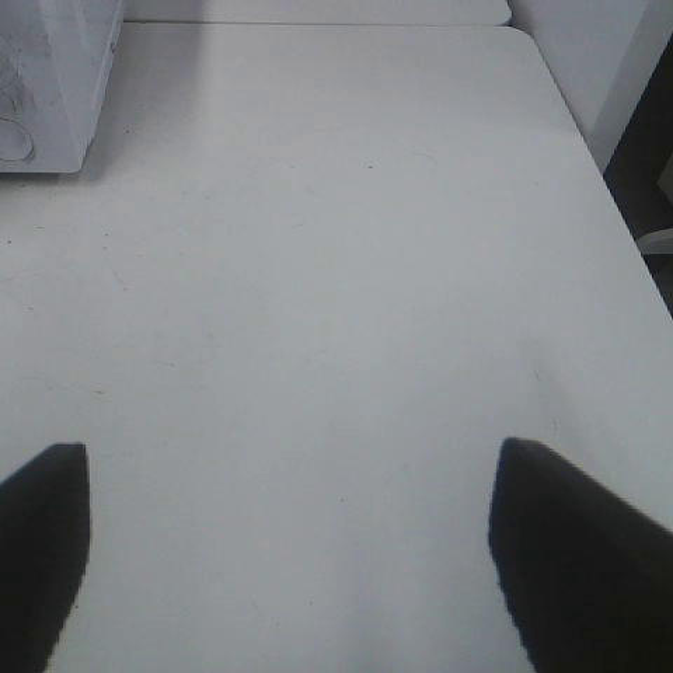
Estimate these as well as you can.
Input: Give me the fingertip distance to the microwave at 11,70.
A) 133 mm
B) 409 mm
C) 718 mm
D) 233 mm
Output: B
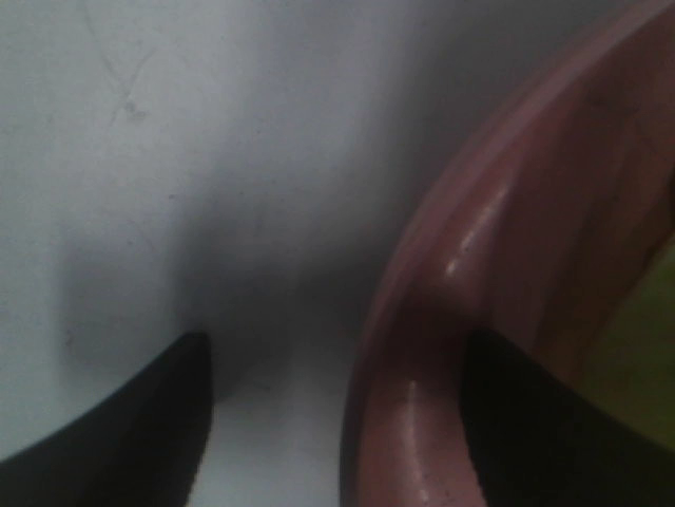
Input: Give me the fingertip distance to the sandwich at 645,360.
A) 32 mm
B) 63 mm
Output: B
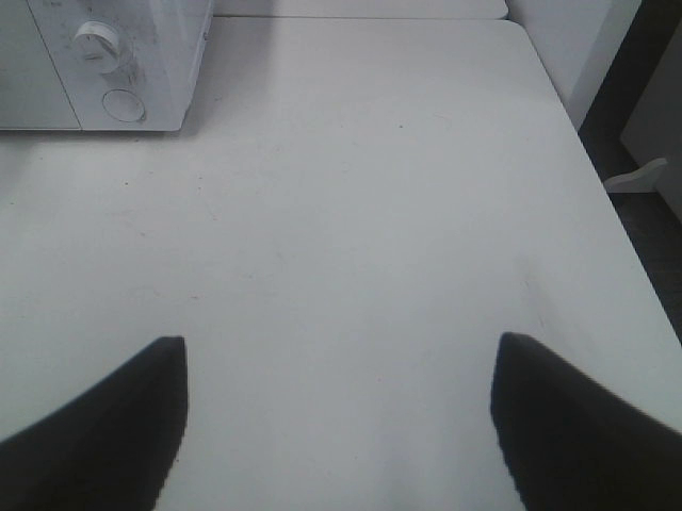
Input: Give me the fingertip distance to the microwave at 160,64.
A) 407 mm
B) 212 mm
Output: A
